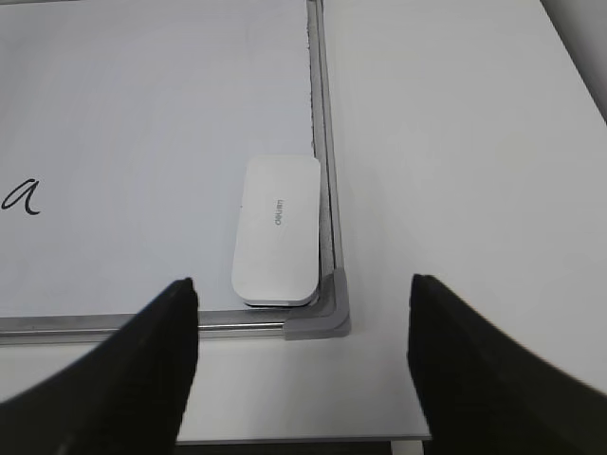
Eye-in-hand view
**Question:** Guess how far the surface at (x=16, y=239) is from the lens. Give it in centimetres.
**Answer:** Roughly 39.3 centimetres.

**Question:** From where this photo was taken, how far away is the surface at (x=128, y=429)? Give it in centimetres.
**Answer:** Roughly 7.7 centimetres.

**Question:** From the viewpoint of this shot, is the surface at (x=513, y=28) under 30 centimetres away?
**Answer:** No.

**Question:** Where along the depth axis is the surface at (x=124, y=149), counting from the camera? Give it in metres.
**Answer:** Roughly 0.447 metres.

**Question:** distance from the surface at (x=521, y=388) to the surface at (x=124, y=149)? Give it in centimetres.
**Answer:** Roughly 43.7 centimetres.

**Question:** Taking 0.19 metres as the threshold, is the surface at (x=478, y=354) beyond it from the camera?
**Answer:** No.

